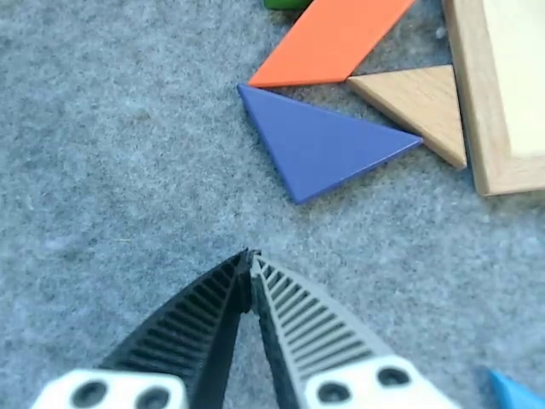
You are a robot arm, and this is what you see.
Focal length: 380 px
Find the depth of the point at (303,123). roughly 127 millimetres
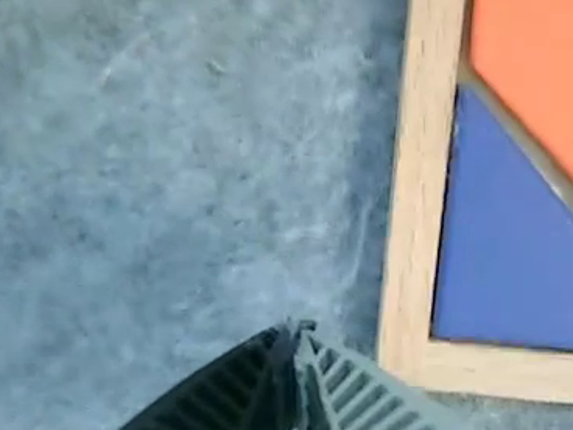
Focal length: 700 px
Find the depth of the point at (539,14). roughly 126 millimetres
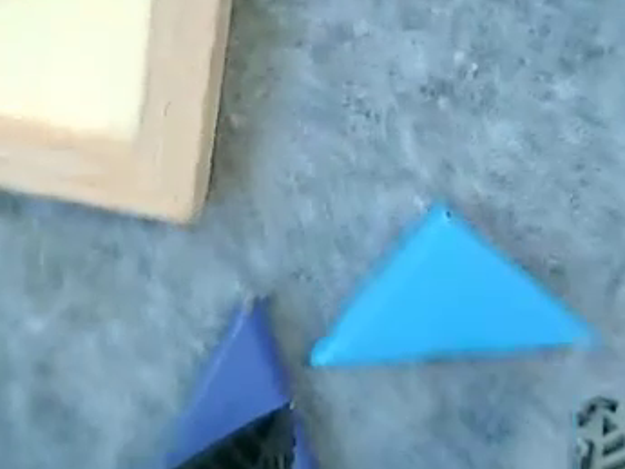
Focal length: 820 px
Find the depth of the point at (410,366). roughly 147 millimetres
